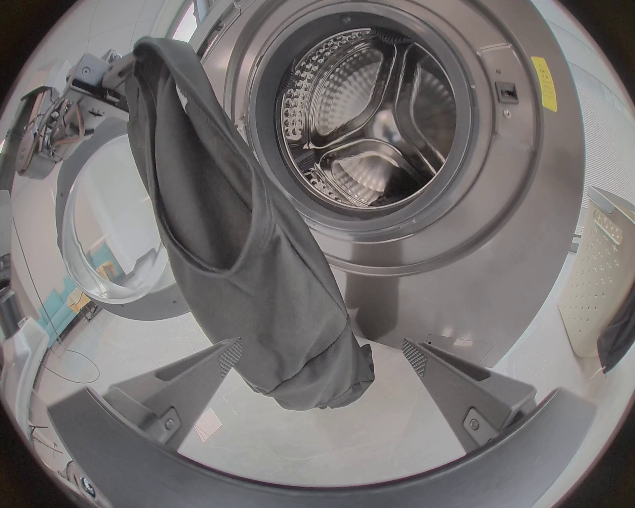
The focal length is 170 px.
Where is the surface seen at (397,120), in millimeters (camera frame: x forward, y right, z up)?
(332, 195, 326)

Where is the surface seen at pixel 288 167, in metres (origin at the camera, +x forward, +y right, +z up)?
(0.322, -0.058, 0.174)

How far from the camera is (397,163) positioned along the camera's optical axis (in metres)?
0.40

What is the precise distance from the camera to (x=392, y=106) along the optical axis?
317 millimetres

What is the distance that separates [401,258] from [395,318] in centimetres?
13.1

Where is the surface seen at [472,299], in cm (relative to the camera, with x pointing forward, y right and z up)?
(18.7, 21.8, -6.5)

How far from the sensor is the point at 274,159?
0.958 feet

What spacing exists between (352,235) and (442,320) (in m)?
0.21

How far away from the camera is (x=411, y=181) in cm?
40.7

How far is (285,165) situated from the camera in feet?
1.04

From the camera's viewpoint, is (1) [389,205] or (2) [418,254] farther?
(1) [389,205]

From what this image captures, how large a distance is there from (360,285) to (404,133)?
0.38 metres

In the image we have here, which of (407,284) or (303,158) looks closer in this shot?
(407,284)

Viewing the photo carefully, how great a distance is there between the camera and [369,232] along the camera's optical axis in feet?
0.78

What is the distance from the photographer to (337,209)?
31.6 cm

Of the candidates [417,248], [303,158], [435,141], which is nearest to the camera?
[417,248]

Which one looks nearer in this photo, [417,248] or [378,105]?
[417,248]

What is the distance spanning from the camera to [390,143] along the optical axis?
0.38 meters

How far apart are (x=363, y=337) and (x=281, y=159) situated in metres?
0.45

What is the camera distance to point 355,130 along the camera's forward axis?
0.41 metres

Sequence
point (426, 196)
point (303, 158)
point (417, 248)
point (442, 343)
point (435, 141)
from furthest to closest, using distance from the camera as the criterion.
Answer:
point (303, 158)
point (435, 141)
point (442, 343)
point (417, 248)
point (426, 196)

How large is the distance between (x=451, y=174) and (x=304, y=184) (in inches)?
10.33

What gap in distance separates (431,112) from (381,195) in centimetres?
26.1
